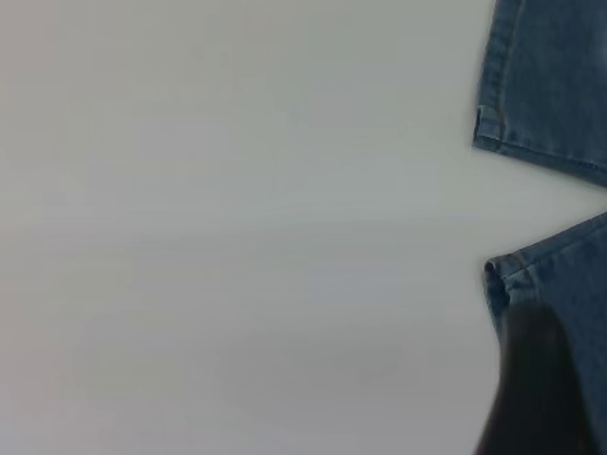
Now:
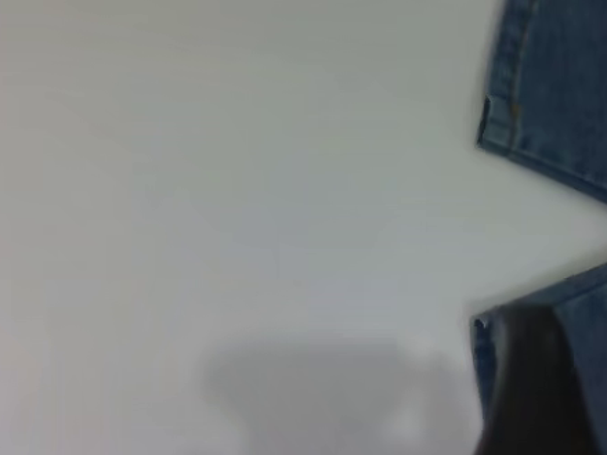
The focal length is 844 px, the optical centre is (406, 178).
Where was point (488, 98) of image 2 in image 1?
[479, 108]
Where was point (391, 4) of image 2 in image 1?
[395, 58]
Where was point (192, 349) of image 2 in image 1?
[236, 305]
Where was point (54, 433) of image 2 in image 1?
[111, 378]
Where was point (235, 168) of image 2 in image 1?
[272, 171]
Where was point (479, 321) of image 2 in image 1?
[489, 264]
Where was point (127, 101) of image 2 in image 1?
[184, 132]
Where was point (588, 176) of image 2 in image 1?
[569, 157]
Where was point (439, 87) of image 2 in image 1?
[437, 108]
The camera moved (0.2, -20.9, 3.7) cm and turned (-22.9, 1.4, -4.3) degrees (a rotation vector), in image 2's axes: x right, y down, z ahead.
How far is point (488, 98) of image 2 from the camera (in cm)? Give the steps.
Match in image 1: (479, 108)
Lens distortion: small
With the camera's turn undone = (479, 108) rotated by (22.9, -1.4, 4.3) degrees = (485, -257)
Shift in y = -257 - 98 = -355 px
Pixels from centre = -257 - 178 = -435 px
Depth = (focal length * move down - pixels from centre * move ahead) / shift = (844 * (-20.9) - (-435) * 3.7) / (-355) = (-17639.6 - (-1609.5)) / (-355) = -16030.1 / (-355) = 45.2 cm
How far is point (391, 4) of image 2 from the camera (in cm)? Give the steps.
Match in image 1: (395, 58)
Lens distortion: small
With the camera's turn undone = (395, 58) rotated by (22.9, -1.4, 4.3) degrees = (395, -330)
Shift in y = -330 - 4 = -334 px
Pixels from centre = -330 - 178 = -508 px
Depth = (focal length * move down - pixels from centre * move ahead) / shift = (844 * (-20.9) - (-508) * 3.7) / (-334) = (-17639.6 - (-1879.6)) / (-334) = -15760 / (-334) = 47.2 cm
